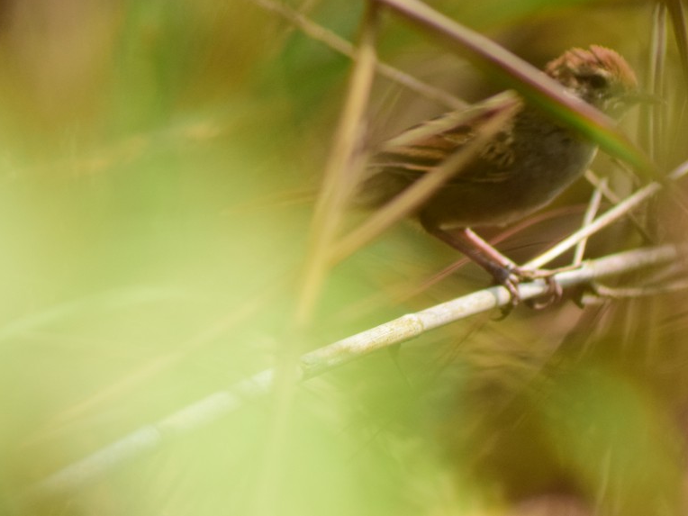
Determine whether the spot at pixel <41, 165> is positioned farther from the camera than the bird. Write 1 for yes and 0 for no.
0
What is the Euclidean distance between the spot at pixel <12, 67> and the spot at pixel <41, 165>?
1.9 cm
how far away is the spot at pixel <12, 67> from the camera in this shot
21.2 cm
